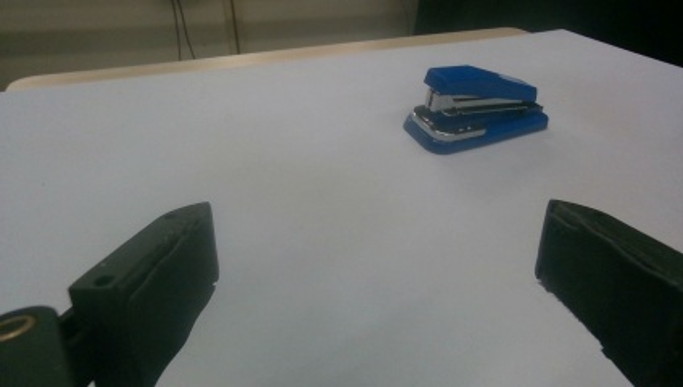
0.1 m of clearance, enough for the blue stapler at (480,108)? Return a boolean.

True

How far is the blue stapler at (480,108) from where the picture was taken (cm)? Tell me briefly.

The blue stapler at (480,108) sits 29.5 cm from the camera.

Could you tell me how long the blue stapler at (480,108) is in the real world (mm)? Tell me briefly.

At its longest, the blue stapler at (480,108) measures roughly 114 mm.

